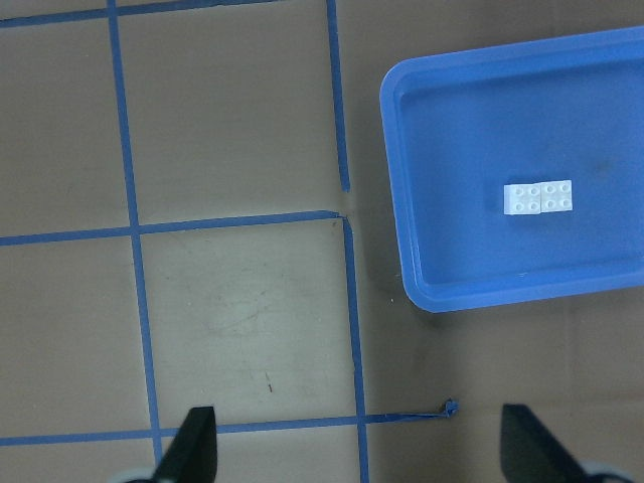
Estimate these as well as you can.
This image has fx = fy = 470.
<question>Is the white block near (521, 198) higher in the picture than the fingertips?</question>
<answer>yes</answer>
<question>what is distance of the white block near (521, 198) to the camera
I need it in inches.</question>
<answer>19.6 inches</answer>
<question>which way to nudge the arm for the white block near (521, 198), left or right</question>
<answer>right</answer>
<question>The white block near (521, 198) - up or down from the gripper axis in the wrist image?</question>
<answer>up</answer>
